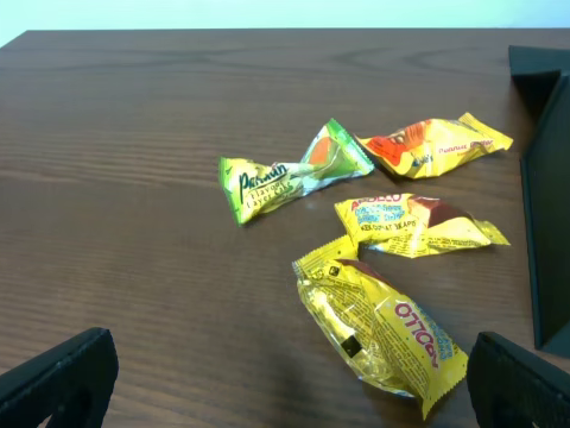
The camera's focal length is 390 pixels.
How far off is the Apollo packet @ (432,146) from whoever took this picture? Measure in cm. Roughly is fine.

31 cm

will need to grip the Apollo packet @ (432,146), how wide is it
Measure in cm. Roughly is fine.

5 cm

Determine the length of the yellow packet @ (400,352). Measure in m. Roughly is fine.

0.10 m

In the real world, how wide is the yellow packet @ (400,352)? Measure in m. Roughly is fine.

0.05 m

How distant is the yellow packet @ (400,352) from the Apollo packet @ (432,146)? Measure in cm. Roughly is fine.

18 cm

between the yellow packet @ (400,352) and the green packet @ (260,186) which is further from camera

the green packet

